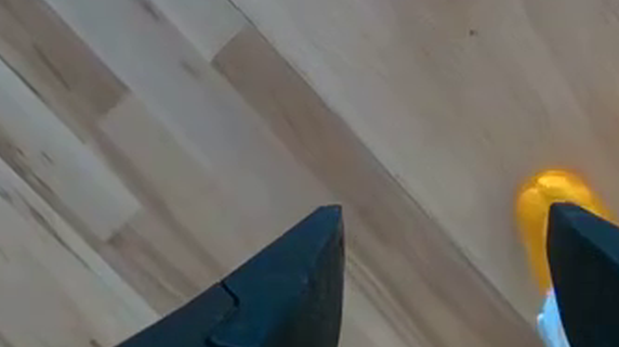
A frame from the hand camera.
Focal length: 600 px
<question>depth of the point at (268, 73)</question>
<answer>Approximately 0.324 m.</answer>
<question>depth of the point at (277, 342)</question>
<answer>Approximately 0.067 m.</answer>
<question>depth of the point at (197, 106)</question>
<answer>Approximately 0.338 m.</answer>
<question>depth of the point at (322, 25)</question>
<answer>Approximately 0.162 m.</answer>
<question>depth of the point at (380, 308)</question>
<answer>Approximately 0.352 m.</answer>
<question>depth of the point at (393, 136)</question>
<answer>Approximately 0.166 m.</answer>
